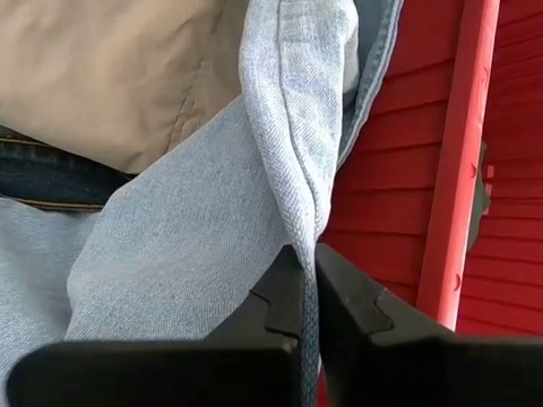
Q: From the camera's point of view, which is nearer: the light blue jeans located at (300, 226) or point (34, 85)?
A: light blue jeans located at (300, 226)
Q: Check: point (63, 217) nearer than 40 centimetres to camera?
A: Yes.
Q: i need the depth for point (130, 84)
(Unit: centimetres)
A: 21.4
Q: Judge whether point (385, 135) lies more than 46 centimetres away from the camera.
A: No.
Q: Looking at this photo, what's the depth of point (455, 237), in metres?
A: 0.207
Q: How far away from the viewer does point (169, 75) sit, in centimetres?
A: 23.0
